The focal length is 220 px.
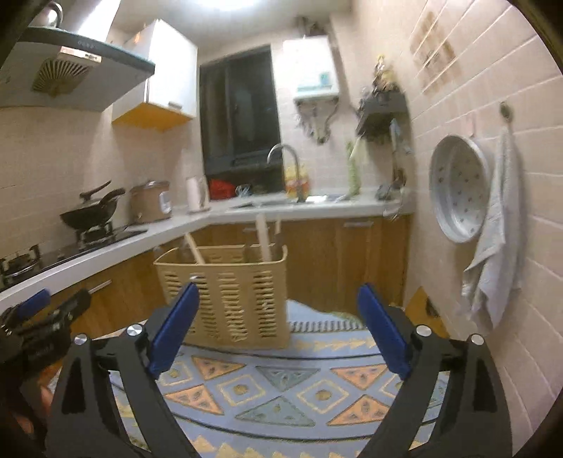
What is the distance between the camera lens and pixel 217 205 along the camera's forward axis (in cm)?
149.1

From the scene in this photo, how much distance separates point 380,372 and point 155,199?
1304 mm

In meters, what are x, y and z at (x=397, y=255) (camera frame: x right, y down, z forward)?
(0.586, 0.131, 0.969)

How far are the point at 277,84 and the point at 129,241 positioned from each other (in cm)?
150.5

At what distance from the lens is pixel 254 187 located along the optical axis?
5.625 feet

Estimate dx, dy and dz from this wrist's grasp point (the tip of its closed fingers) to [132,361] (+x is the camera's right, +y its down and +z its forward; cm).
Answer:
(-4.6, 0.4, -8.4)

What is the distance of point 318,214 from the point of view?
39.64 inches

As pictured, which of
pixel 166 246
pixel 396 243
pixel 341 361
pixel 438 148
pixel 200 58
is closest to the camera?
pixel 341 361

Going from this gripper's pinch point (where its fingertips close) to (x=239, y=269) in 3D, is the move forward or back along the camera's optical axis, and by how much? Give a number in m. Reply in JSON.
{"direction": "forward", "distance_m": 0.132}

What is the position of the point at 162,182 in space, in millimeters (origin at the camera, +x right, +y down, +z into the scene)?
(-717, -285, 1161)

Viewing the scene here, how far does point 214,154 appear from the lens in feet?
5.708

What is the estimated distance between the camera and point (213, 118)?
1.676 metres

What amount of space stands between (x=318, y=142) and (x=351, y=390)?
1533mm

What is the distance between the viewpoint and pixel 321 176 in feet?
5.015

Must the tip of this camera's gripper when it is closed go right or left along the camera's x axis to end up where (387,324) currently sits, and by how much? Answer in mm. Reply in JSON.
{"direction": "right", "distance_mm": 43}

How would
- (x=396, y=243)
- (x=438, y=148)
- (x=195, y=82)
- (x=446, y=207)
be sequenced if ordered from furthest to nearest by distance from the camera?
(x=195, y=82) > (x=396, y=243) > (x=446, y=207) > (x=438, y=148)

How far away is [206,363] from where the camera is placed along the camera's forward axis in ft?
0.859

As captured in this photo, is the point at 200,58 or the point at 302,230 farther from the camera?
the point at 200,58

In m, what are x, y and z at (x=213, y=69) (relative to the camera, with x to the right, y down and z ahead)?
(-0.626, -1.491, 1.548)

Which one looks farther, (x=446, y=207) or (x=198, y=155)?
(x=198, y=155)

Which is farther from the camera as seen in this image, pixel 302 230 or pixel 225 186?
pixel 225 186

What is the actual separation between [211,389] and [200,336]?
0.321ft

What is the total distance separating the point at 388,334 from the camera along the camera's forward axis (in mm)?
71

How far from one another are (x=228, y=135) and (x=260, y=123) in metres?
0.292

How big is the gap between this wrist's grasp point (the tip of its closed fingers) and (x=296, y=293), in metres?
1.059

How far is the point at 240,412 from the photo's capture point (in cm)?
18.0

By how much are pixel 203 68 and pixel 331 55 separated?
119.9 centimetres
